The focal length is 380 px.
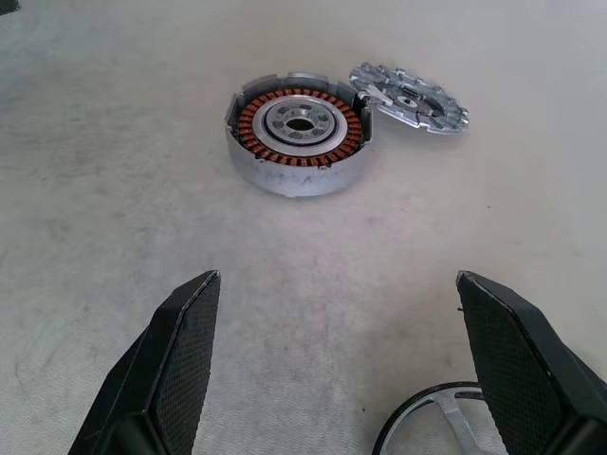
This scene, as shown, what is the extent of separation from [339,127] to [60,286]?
174 millimetres

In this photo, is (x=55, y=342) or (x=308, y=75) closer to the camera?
(x=55, y=342)

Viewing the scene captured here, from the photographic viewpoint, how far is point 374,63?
1.062 feet

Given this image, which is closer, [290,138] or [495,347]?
[495,347]

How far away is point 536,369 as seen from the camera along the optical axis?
6.8 cm

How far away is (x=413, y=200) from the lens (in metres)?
0.227

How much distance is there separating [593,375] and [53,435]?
0.172m

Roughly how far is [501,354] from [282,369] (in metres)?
0.103

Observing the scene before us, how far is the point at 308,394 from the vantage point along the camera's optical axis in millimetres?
157

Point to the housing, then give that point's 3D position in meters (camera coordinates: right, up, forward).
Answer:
(298, 133), at (-0.001, 0.056, 0.227)

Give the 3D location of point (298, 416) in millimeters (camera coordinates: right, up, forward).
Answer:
(-1, -77, 151)

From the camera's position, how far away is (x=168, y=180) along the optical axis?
22.5 centimetres

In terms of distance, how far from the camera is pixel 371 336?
174 mm

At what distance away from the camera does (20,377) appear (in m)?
0.154

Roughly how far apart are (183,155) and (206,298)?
0.168 m

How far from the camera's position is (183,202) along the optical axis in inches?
8.46

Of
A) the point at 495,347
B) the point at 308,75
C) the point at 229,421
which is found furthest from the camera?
the point at 308,75

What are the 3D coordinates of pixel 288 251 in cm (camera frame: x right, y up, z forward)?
(-0.6, -1.4, 19.8)
